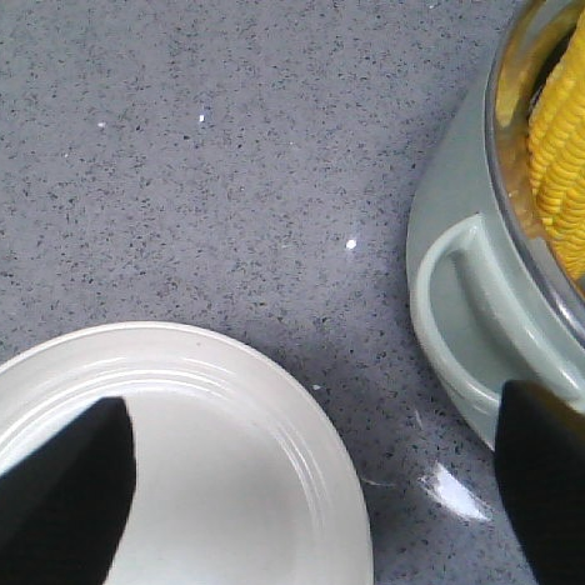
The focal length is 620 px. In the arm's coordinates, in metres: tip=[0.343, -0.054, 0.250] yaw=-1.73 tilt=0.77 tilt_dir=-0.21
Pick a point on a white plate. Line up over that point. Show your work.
White plate: pixel (249, 506)
Where the gripper would land: (282, 484)
Gap right in the image: about -0.015 m
Gap up in the image: about -0.008 m
Image right, in the arm's axes = (cos(yaw), sin(yaw)) = (cos(-1.73), sin(-1.73)) = (-0.159, -0.987)
Image up, in the arm's axes = (-sin(yaw), cos(yaw)) = (0.987, -0.159)
Move = gap right * image right + gap up * image up = -0.015 * (-0.159, -0.987) + (-0.008) * (0.987, -0.159) = (-0.006, 0.016) m
Goal = tip + move = (0.343, -0.054) + (-0.006, 0.016) = (0.337, -0.038) m
Distance to move = sqrt((-0.006)^2 + 0.016^2) = 0.017 m
Already lined up (within 0.02 m)? 0.017 < 0.02, so yes
